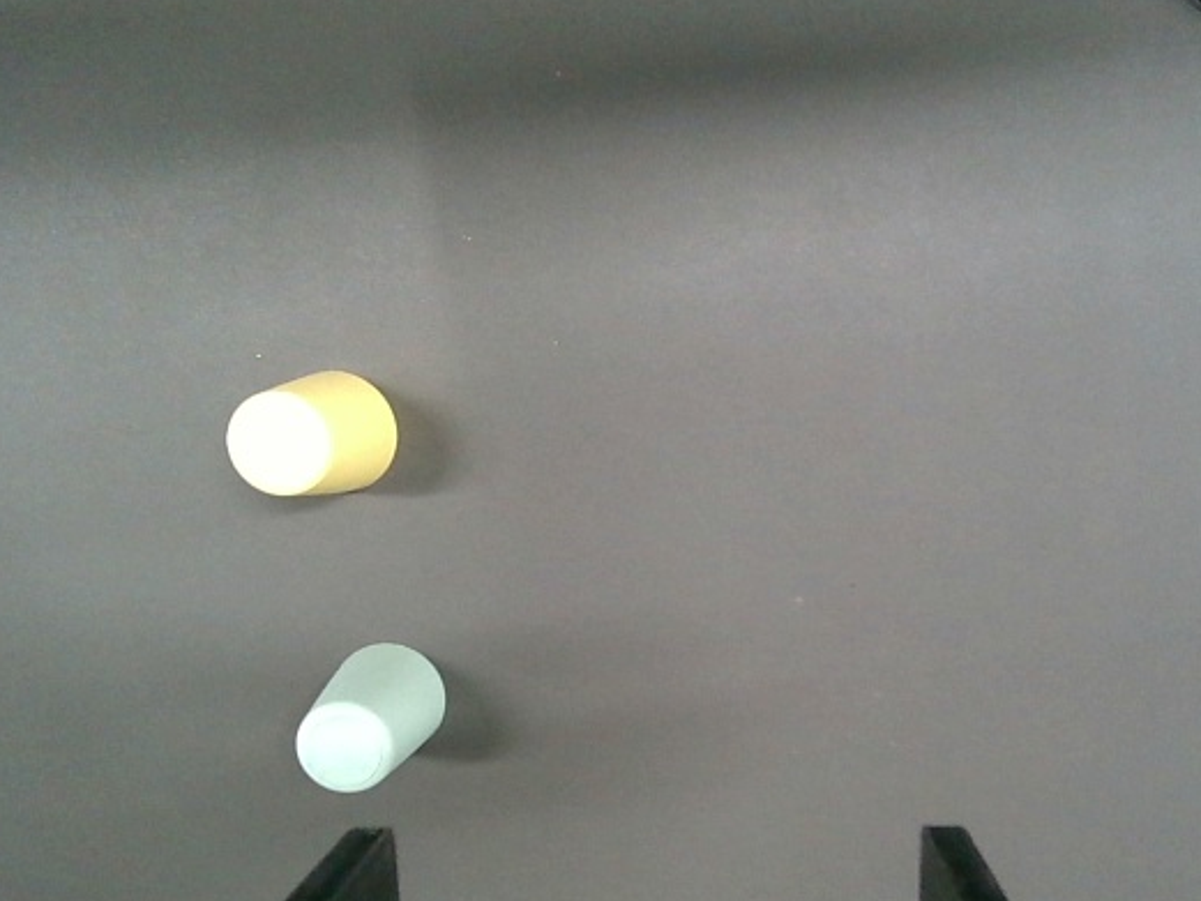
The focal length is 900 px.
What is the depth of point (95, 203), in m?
0.528
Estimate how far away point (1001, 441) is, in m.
0.572
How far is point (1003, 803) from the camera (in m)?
0.622
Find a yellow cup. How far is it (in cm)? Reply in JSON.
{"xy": [316, 436], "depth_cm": 47.9}
